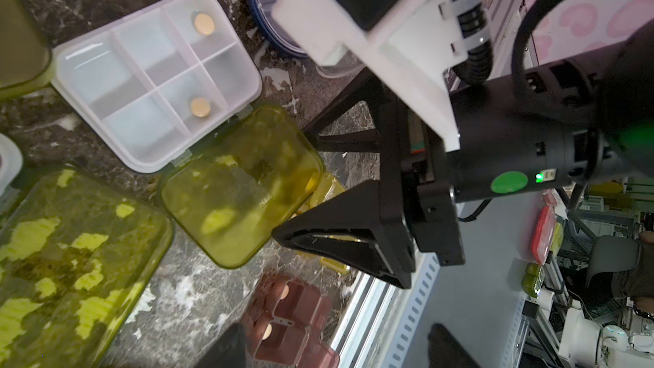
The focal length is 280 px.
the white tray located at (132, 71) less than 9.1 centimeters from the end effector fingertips no
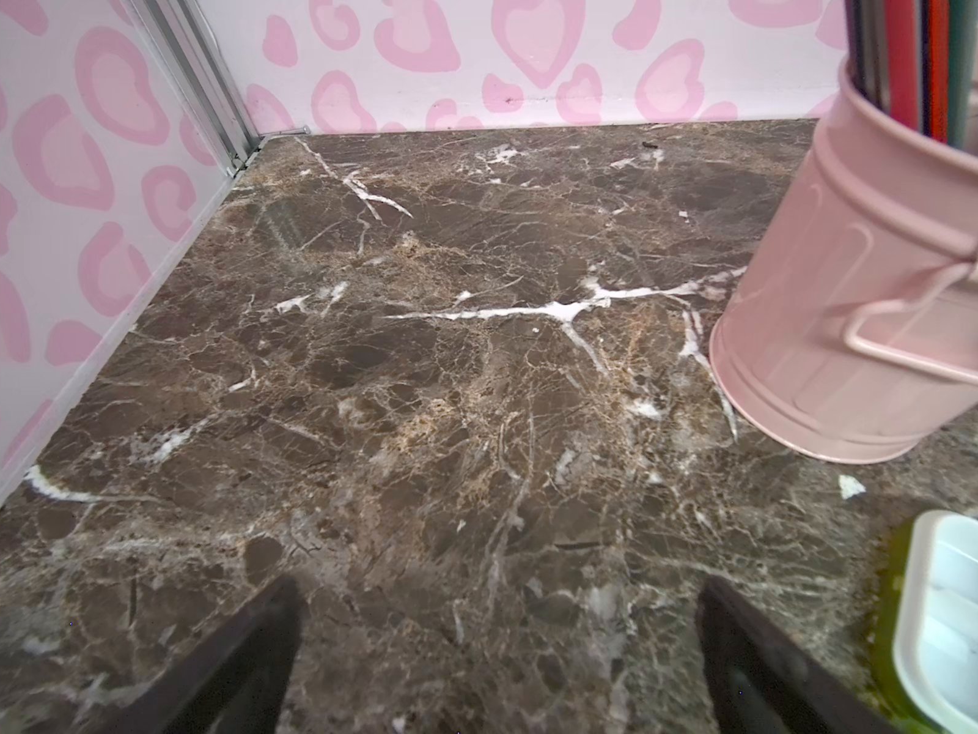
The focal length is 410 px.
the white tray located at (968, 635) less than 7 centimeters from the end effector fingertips no
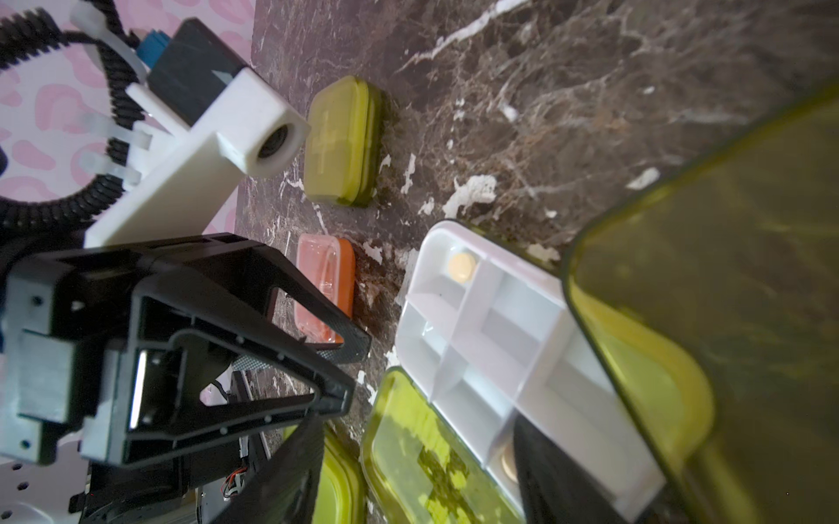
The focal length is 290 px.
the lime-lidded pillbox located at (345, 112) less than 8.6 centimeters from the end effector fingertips no
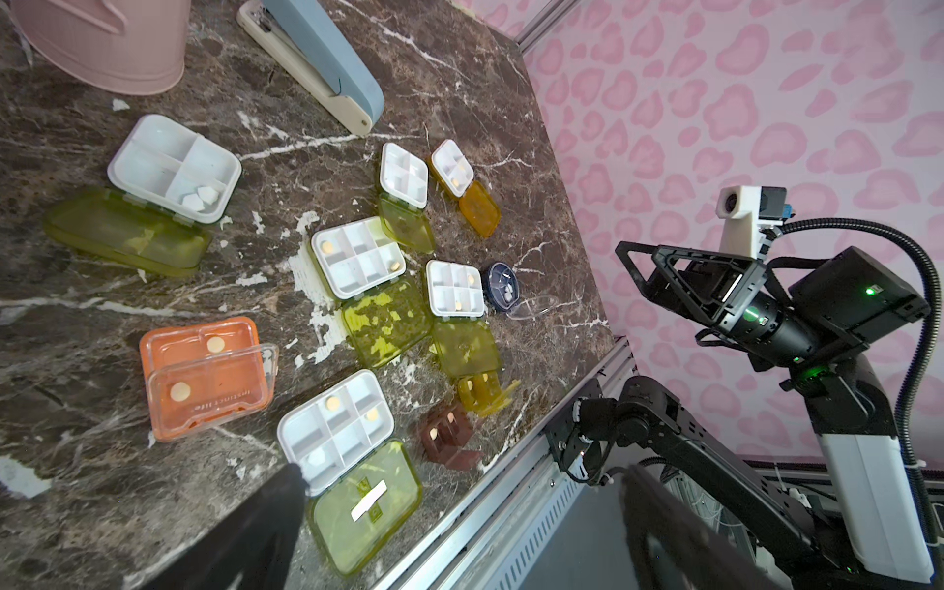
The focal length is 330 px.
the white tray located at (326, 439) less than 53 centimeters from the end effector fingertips yes
